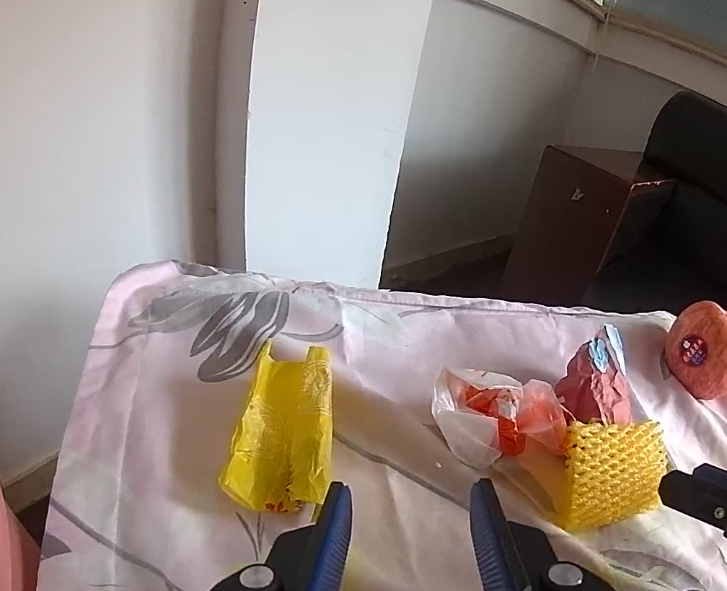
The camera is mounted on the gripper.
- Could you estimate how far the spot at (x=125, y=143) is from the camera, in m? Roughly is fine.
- Roughly 0.51 metres from the viewpoint.
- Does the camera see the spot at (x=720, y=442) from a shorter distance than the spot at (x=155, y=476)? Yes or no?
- No
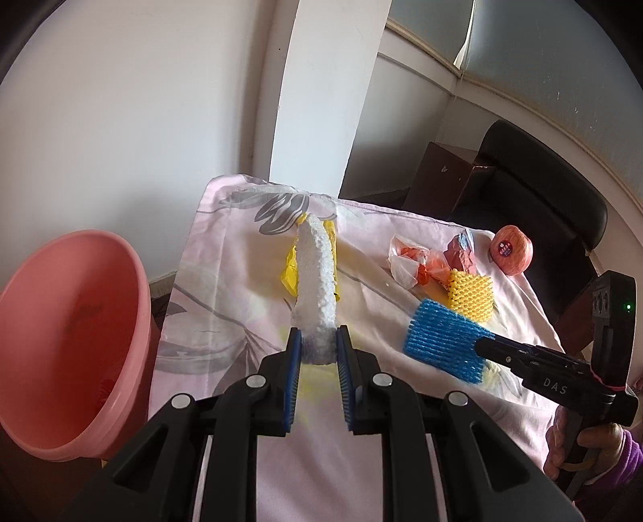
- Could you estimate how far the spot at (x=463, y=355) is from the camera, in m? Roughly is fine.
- Roughly 0.19 metres from the viewpoint.
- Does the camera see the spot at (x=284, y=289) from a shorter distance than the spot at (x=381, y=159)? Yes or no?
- Yes
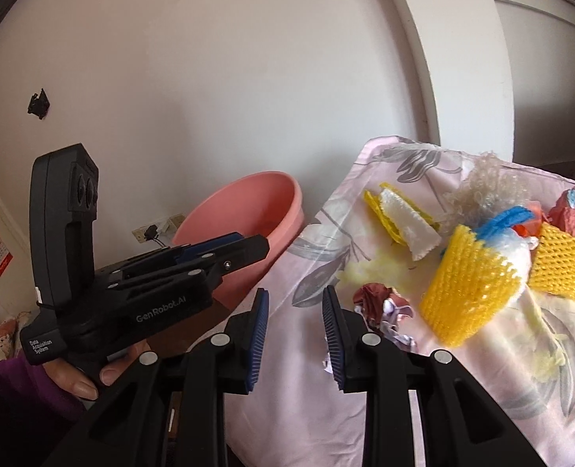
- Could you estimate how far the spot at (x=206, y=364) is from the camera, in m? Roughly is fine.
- Roughly 0.07 metres from the viewpoint.
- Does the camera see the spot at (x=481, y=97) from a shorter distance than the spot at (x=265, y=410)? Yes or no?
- No
